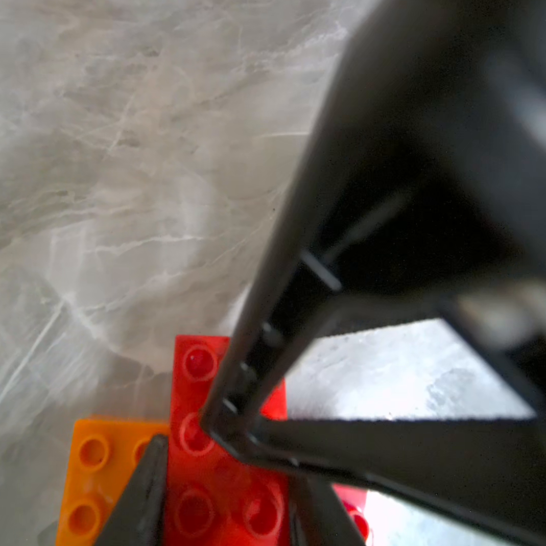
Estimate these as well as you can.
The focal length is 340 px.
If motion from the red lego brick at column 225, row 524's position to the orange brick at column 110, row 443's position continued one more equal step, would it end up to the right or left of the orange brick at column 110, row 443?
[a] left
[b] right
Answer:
a
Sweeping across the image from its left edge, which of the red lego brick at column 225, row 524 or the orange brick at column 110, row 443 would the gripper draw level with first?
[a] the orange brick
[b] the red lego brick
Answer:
a
